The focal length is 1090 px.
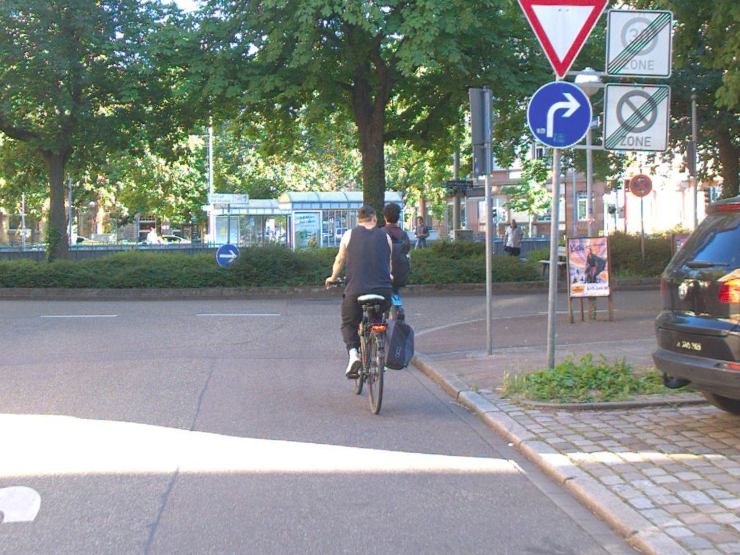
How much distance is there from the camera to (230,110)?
3079 cm

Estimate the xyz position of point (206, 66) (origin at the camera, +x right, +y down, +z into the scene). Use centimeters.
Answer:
(-381, -470, 2511)

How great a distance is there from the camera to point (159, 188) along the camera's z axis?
61425 millimetres

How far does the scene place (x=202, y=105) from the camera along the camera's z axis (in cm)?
2962

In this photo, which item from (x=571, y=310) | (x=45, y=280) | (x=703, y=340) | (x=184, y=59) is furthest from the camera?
(x=45, y=280)

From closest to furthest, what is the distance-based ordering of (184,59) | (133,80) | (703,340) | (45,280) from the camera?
(703,340) → (184,59) → (45,280) → (133,80)

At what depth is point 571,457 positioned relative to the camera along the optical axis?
739cm

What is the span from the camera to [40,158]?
30846 millimetres

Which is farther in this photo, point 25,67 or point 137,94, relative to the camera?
point 137,94

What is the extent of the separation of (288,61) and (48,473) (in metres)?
21.5

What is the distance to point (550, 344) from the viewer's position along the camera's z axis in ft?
44.8

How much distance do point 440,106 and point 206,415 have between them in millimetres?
22327

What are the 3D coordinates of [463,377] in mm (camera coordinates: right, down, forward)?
(944, 966, 11229)

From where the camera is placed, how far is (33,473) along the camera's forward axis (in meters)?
7.04

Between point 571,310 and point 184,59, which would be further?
point 184,59

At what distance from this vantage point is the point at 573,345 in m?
13.5

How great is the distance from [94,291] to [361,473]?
20.7m

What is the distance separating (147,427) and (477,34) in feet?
65.7

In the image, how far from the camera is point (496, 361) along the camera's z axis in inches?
479

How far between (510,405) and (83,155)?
23.1 meters

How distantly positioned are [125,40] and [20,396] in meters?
18.0

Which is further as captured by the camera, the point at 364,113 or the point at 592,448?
the point at 364,113

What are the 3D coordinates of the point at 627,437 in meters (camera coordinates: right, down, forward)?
(1.79, 1.07, 7.82)
